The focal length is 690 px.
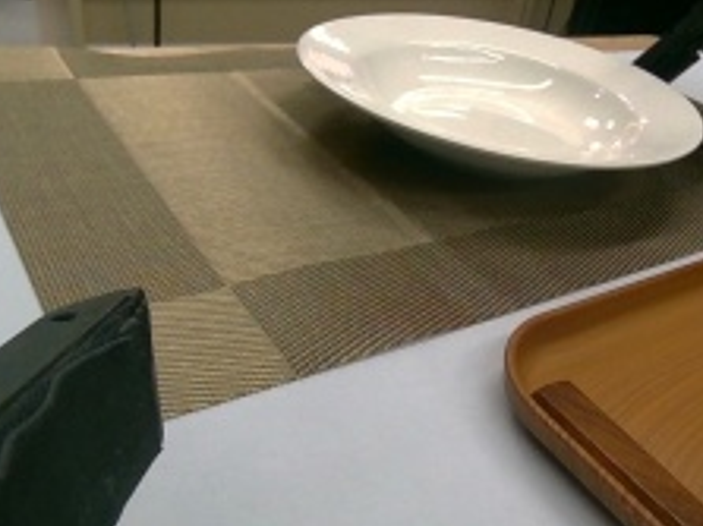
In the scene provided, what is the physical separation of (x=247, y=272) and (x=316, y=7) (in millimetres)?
1540

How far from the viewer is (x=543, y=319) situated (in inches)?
8.59

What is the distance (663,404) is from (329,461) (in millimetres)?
108

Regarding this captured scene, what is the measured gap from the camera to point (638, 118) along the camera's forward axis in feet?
1.19

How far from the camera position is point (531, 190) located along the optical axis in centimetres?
33.2

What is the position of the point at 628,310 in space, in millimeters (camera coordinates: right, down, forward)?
(102, 17, 241)

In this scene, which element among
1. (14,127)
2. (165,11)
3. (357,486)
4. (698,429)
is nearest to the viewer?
(357,486)

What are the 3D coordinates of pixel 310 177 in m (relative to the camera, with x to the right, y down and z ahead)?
(-0.017, -0.038, 0.317)

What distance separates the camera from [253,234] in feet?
0.88

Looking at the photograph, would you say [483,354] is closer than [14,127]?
Yes

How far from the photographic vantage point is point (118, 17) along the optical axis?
1451mm

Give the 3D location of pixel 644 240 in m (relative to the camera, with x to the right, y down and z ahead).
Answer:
(0.135, -0.010, 0.303)

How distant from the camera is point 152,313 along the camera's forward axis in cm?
22.3

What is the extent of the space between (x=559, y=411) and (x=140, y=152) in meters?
0.22

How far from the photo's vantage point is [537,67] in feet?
1.39

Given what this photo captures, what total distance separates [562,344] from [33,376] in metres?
0.19

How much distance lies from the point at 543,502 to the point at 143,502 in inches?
3.94

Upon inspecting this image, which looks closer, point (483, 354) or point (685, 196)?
point (483, 354)

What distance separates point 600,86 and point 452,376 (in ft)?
0.85

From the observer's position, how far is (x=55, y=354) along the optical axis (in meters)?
0.07

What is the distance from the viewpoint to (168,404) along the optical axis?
191mm

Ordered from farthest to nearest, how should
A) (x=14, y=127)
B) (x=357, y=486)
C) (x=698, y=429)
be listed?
(x=14, y=127) > (x=698, y=429) > (x=357, y=486)
